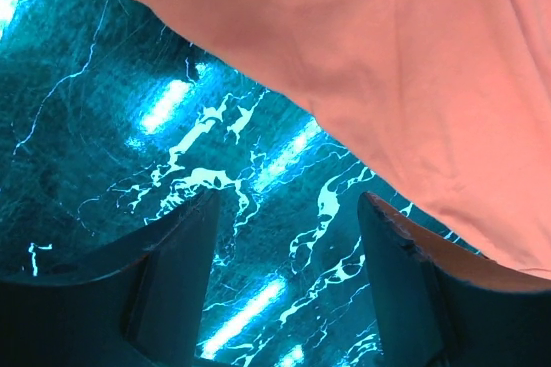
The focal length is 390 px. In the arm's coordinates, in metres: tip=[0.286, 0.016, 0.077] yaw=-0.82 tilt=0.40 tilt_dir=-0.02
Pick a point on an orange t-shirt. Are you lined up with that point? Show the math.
Orange t-shirt: at (439, 34)
Going straight down, the gripper lands at: (253, 117)
Gap right in the image ≈ 0.100 m
Gap up in the image ≈ 0.038 m
Image right, in the arm's axes = (cos(yaw), sin(yaw)) = (cos(-0.82), sin(-0.82)) = (0.682, -0.731)
Image up, in the arm's axes = (-sin(yaw), cos(yaw)) = (0.731, 0.682)
Move = gap right × image right + gap up × image up = 0.100 × (0.682, -0.731) + 0.038 × (0.731, 0.682) = (0.096, -0.047) m
Target = tip + move = (0.286, 0.016) + (0.096, -0.047) = (0.382, -0.031) m
Distance to move = √(0.096² + (-0.047)²) = 0.107 m
Lined up (within 0.02 m)? 0.107 ≥ 0.02, so no
